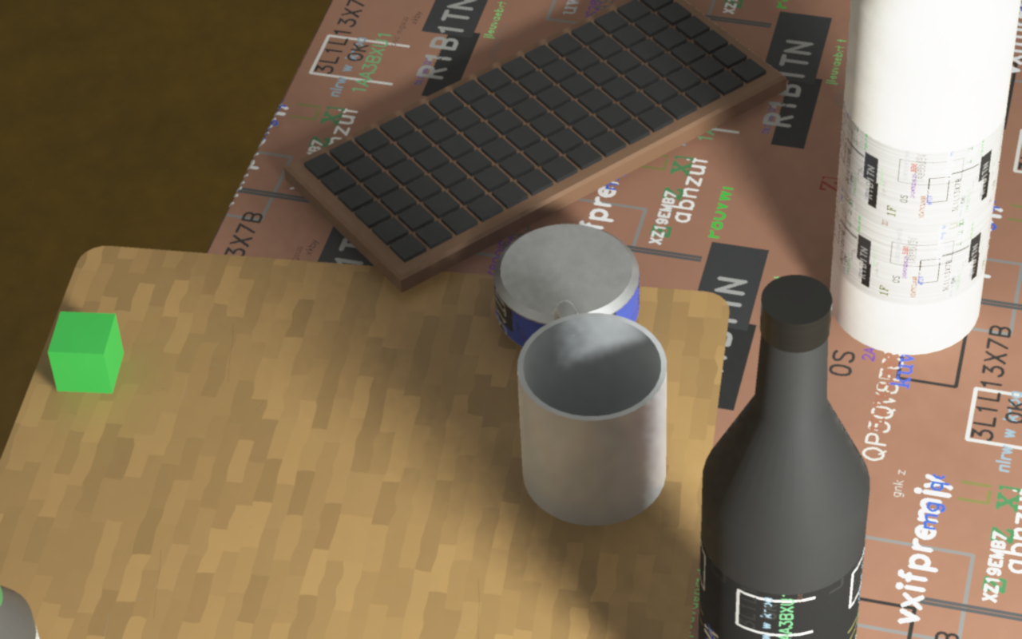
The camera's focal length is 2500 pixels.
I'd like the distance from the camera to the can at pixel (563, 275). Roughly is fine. 5 feet.
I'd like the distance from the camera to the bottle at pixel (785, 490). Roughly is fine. 4 feet.
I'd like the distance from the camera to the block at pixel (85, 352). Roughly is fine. 5 feet.
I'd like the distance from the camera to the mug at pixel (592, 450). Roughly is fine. 4 feet.
